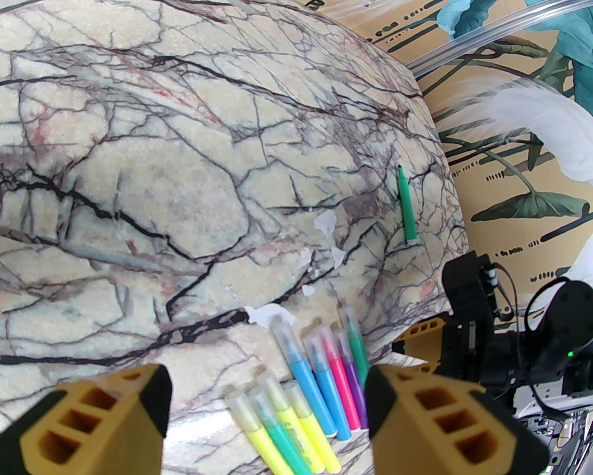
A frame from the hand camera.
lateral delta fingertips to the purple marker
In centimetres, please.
7.8 cm right
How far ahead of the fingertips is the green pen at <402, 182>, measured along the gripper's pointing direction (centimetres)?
Roughly 33.7 cm
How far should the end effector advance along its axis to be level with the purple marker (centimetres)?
Roughly 13.4 cm
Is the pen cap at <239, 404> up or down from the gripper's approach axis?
Down
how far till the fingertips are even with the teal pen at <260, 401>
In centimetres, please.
Roughly 6.4 cm
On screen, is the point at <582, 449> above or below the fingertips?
Below
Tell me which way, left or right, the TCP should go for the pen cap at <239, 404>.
Left
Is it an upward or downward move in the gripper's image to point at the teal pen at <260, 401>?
Down
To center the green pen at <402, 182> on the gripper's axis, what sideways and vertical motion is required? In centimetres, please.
21.6 cm right / 5.0 cm down
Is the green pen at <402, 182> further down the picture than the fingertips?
No
